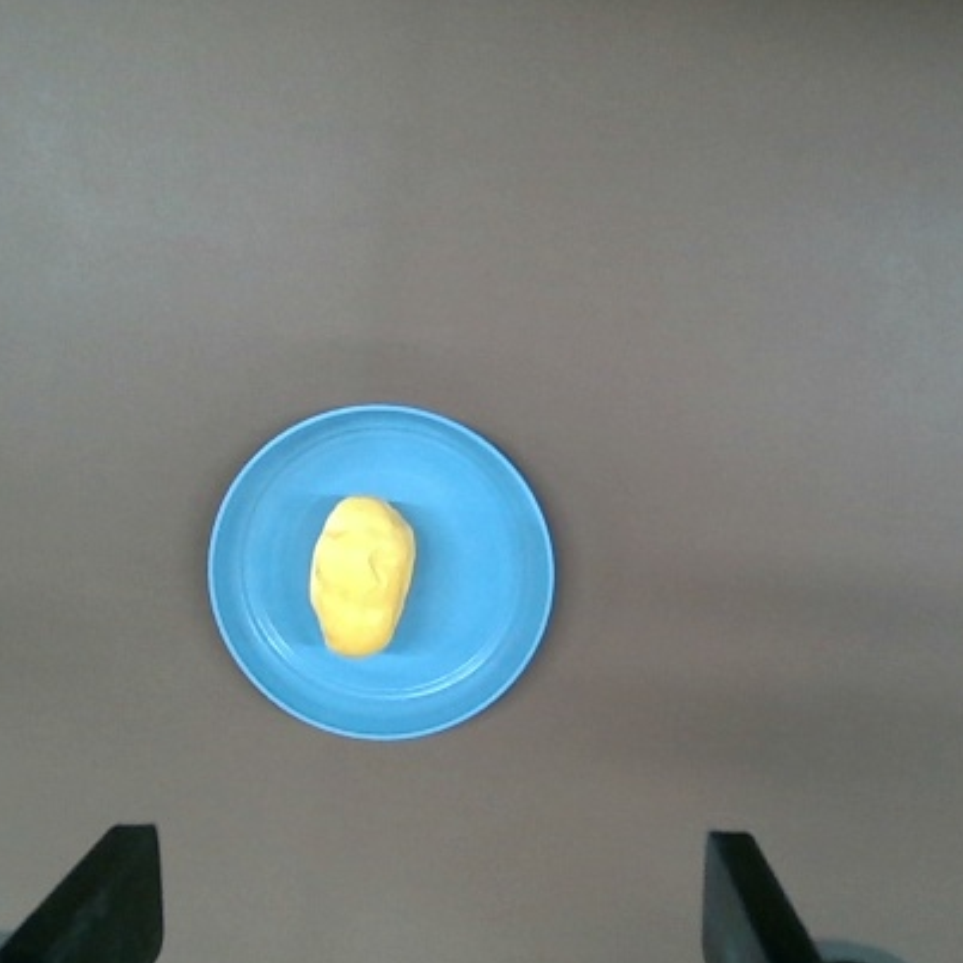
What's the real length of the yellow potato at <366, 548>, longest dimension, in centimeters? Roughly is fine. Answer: 9 centimeters
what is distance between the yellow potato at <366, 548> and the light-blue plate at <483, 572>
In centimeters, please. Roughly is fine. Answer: 8 centimeters
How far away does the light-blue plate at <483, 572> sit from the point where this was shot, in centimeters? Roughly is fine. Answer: 55 centimeters
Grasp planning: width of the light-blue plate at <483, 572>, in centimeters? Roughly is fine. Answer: 20 centimeters
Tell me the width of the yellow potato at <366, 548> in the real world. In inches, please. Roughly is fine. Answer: 2 inches
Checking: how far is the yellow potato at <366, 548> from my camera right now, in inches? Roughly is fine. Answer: 20 inches
